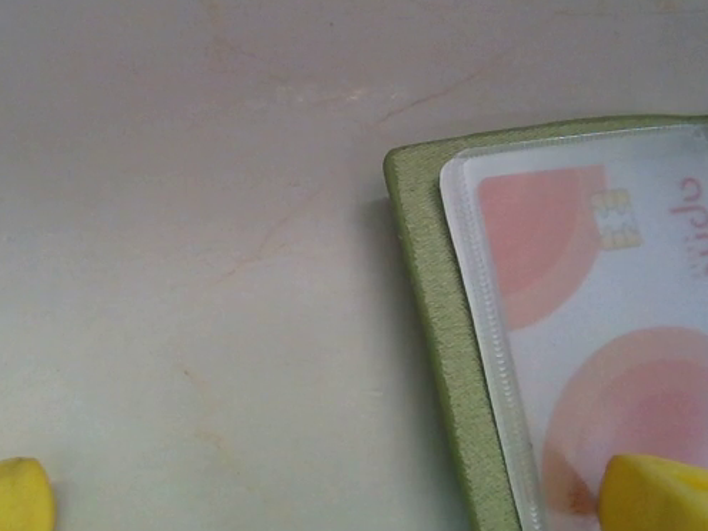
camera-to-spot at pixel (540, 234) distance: 108 millimetres
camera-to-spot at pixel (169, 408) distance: 100 millimetres
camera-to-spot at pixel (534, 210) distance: 109 millimetres
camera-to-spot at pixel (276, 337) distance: 106 millimetres
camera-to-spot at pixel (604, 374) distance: 107 millimetres
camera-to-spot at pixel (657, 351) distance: 110 millimetres
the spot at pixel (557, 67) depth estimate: 129 millimetres
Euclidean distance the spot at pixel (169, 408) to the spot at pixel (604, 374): 81 millimetres
